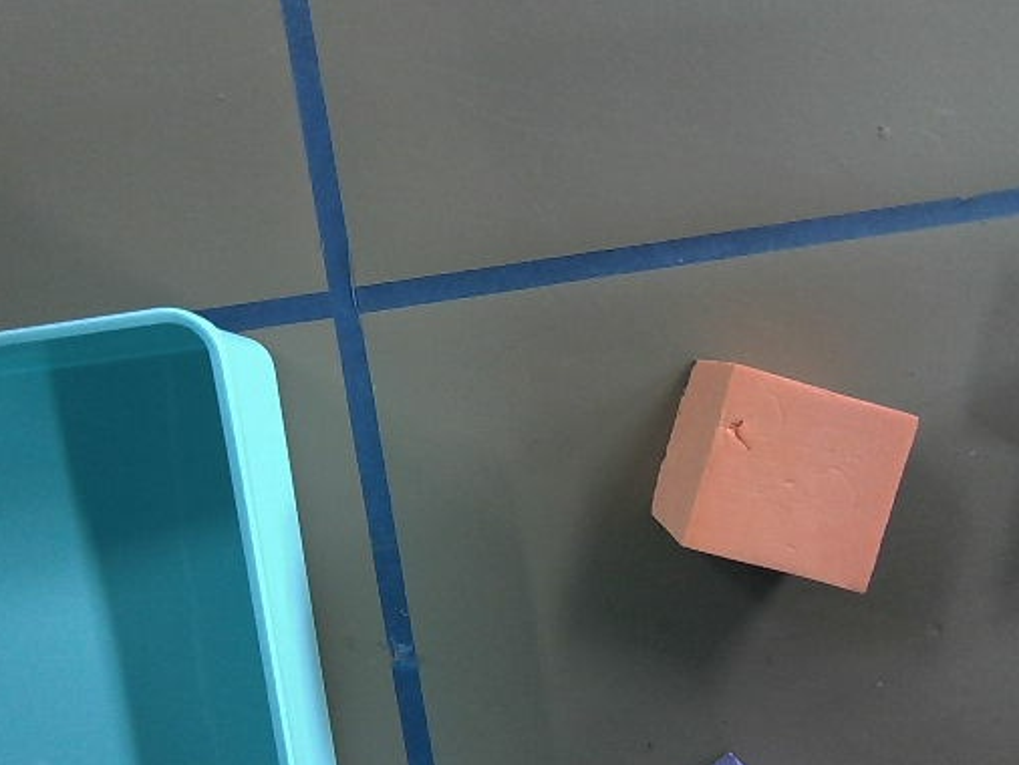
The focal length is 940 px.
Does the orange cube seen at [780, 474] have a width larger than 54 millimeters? yes
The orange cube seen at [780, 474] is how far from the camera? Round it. approximately 12 inches
